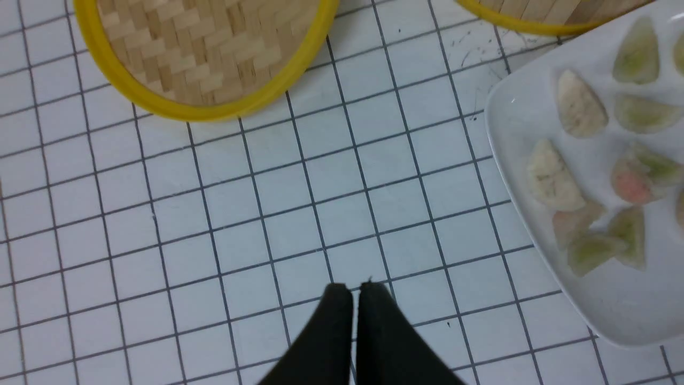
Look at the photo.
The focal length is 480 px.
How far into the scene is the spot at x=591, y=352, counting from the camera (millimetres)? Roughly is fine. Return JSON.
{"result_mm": 379}
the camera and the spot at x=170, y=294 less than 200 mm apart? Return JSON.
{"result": false}
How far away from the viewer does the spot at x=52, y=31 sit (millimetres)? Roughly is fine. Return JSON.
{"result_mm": 470}
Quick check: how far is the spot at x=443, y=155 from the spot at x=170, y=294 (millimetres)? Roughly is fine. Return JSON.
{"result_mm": 266}
